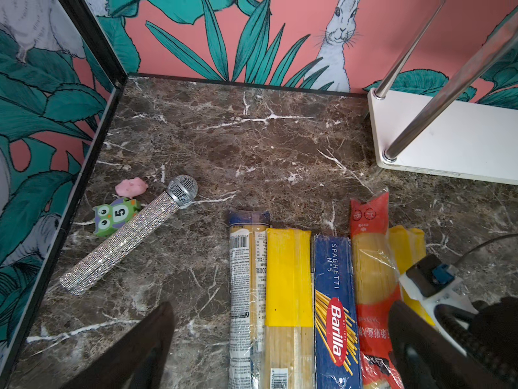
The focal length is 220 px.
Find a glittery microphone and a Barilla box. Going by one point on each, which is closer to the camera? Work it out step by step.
Glittery microphone: pixel (176, 197), depth ~ 38.1 cm
Barilla box: pixel (338, 368), depth ~ 30.9 cm
Comparison: 30.9 < 38.1
Answer: Barilla box
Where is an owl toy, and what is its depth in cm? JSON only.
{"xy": [116, 214], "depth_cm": 38.1}
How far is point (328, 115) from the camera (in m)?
0.555
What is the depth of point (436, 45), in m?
0.524
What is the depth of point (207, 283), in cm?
37.0
